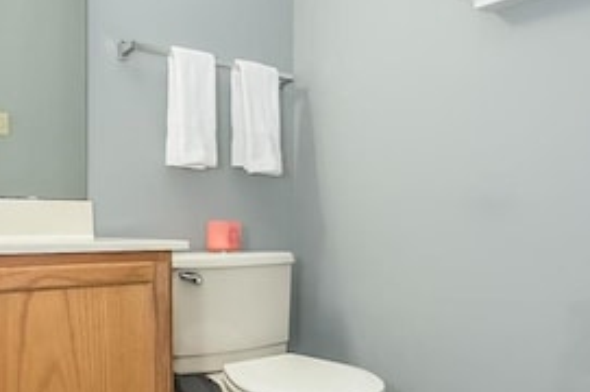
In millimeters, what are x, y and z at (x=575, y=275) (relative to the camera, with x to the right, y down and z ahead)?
(658, 195, 1496)

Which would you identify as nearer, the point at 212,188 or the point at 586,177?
the point at 586,177

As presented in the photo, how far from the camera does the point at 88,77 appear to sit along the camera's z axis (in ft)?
5.72

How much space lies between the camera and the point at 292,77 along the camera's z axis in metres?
2.22

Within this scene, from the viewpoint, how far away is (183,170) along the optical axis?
6.35 ft

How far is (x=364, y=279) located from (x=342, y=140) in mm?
471

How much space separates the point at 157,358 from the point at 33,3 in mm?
1079

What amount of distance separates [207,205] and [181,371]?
0.58 metres

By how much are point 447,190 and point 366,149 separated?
1.08 feet

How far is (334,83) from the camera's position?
2098 millimetres

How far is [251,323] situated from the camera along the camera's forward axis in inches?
69.9

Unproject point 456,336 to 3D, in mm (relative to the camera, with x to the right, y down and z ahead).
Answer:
(444, 400, 1714)

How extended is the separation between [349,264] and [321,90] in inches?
24.3

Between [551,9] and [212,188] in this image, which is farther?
[212,188]

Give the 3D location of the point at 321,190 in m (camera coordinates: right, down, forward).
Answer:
(0.08, -0.01, 2.12)

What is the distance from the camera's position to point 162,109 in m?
1.90

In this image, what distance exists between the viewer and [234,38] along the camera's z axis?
209 centimetres

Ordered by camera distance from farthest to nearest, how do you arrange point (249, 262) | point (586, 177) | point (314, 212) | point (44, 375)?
point (314, 212)
point (249, 262)
point (586, 177)
point (44, 375)

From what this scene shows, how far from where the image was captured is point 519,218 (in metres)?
1.60

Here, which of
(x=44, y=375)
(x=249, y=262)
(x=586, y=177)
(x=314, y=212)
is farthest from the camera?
(x=314, y=212)

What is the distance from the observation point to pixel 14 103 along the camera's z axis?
5.26ft

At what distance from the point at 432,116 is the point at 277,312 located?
2.43 ft
